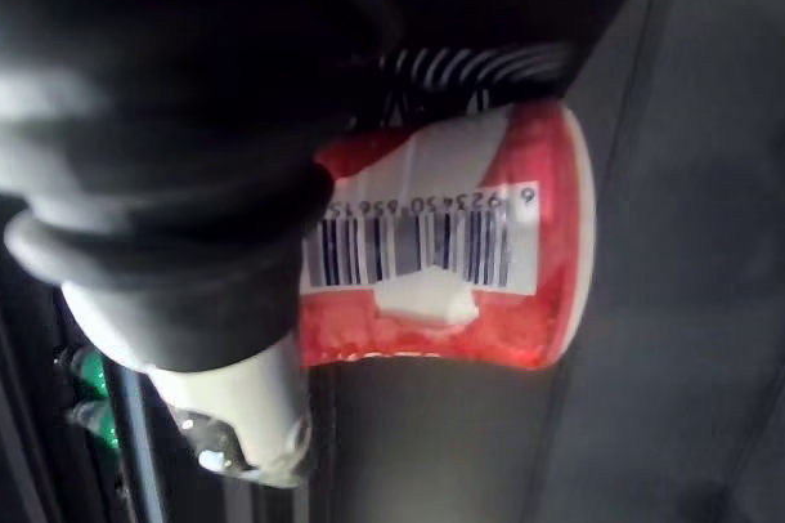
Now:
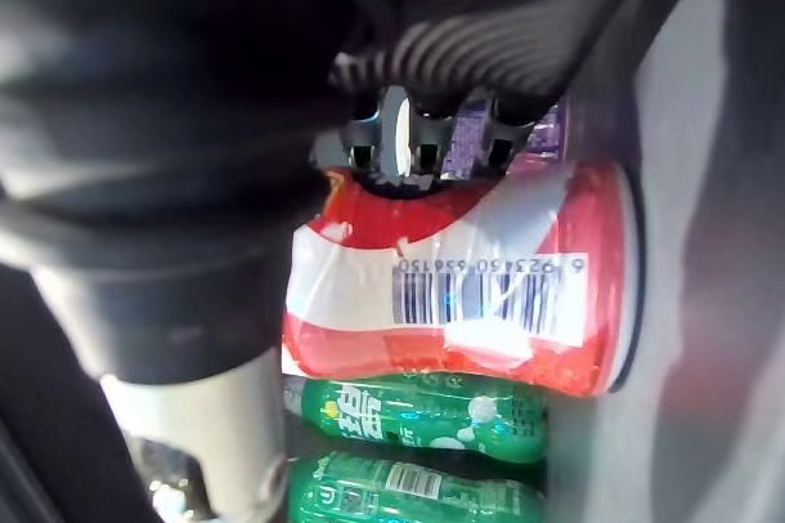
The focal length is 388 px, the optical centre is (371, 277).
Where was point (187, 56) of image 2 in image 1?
on the gripper
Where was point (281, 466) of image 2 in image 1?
on the gripper
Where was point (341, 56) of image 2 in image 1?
on the gripper
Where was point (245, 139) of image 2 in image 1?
on the gripper
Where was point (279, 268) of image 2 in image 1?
on the gripper
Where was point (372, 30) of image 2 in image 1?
on the gripper
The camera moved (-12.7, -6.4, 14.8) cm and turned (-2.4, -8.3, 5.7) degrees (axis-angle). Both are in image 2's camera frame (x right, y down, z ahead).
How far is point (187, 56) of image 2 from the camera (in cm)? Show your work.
Same point in image 1: it moves with the camera, so can't triangulate
Estimated depth ≈ 4.6 cm
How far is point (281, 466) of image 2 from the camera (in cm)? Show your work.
Same point in image 1: it moves with the camera, so can't triangulate
Estimated depth ≈ 8.6 cm
